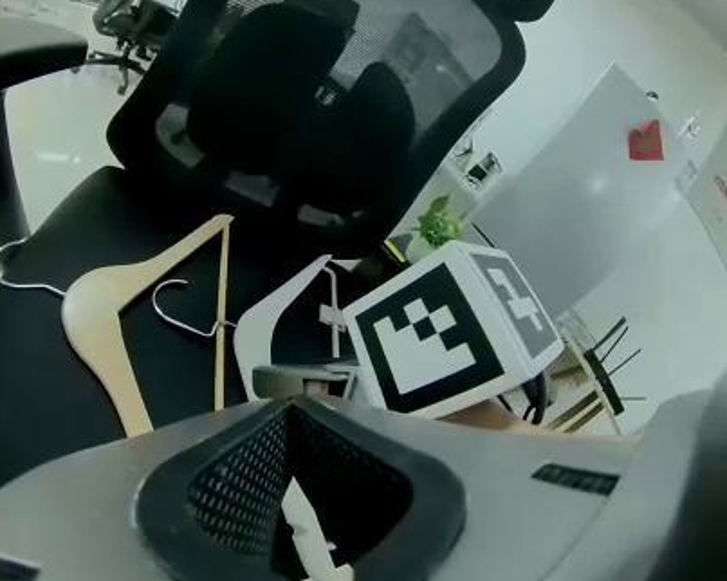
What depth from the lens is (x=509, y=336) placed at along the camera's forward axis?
0.11 m

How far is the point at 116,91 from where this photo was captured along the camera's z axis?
1007 mm

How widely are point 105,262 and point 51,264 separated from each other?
0.175 feet

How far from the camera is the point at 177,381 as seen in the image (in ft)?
0.65

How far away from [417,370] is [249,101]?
0.35 metres

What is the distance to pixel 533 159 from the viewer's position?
0.87 meters

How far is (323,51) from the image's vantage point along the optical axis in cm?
26.3

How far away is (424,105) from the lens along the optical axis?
1.202 feet

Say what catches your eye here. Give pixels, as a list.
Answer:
- wooden hanger [96, 311]
- white plastic hanger [271, 325]

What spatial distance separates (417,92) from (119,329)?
47.4 cm

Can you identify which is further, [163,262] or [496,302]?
[163,262]

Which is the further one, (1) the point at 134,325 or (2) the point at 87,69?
(2) the point at 87,69

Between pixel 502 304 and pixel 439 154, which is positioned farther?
pixel 439 154

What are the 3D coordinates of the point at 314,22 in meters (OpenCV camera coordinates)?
(-0.039, -0.321, 0.233)

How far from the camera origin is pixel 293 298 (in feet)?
1.16

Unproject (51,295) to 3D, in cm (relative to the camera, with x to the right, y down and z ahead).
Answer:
(-25.1, 1.5, 13.3)

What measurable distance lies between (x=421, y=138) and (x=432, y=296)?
1.211ft

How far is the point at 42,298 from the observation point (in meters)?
0.12
